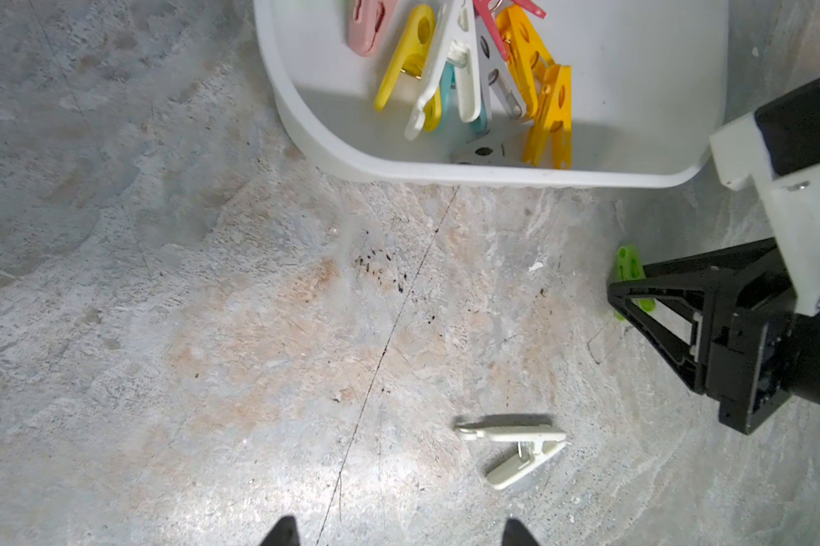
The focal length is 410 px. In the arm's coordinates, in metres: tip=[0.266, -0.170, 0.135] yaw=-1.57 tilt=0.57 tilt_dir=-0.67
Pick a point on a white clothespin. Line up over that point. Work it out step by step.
White clothespin: pixel (538, 441)
Spot straight below the gripper: (311, 396)
Offset right in the image ≈ 0.137 m
Offset up in the image ≈ -0.037 m
Image right, in the arm's axes = (cos(yaw), sin(yaw)) = (cos(-1.57), sin(-1.57)) = (0.001, -1.000)
Image up, in the arm's axes = (-sin(yaw), cos(yaw)) = (1.000, 0.001)
Move = offset right * image right + offset up * image up = 0.137 * (0.001, -1.000) + (-0.037) * (1.000, 0.001) = (-0.037, -0.137) m
Target = tip + move = (0.266, -0.170) + (-0.037, -0.137) = (0.229, -0.307) m
Length of the move = sqrt((-0.037)^2 + (-0.137)^2) = 0.142 m
Lined up before moving (within 0.02 m)? 0.142 >= 0.02, so no
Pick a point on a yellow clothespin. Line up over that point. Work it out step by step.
Yellow clothespin: pixel (409, 57)
Spot straight below the gripper: (311, 396)
Offset right in the image ≈ 0.050 m
Offset up in the image ≈ 0.166 m
Image right, in the arm's axes = (cos(yaw), sin(yaw)) = (cos(-1.57), sin(-1.57)) = (0.001, -1.000)
Image up, in the arm's axes = (-sin(yaw), cos(yaw)) = (1.000, 0.001)
Move = offset right * image right + offset up * image up = 0.050 * (0.001, -1.000) + 0.166 * (1.000, 0.001) = (0.166, -0.050) m
Target = tip + move = (0.266, -0.170) + (0.166, -0.050) = (0.432, -0.220) m
Length of the move = sqrt(0.166^2 + (-0.050)^2) = 0.173 m
Lined up before moving (within 0.02 m)? 0.173 >= 0.02, so no
